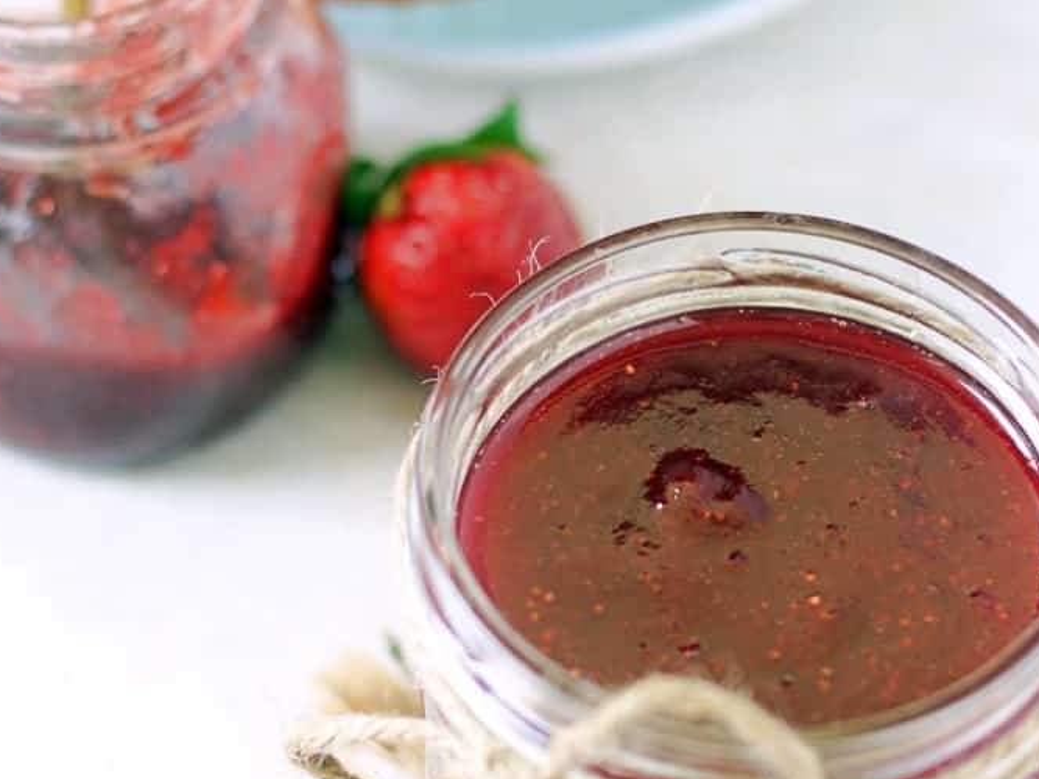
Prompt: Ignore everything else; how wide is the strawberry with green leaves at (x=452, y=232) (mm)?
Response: around 28 millimetres

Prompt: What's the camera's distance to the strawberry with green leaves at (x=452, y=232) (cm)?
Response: around 49.3 centimetres

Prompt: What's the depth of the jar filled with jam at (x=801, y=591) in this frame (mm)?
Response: around 383 millimetres

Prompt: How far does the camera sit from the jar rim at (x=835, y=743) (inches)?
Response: around 14.0 inches

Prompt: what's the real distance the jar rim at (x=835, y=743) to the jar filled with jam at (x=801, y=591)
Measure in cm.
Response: around 3.1 centimetres

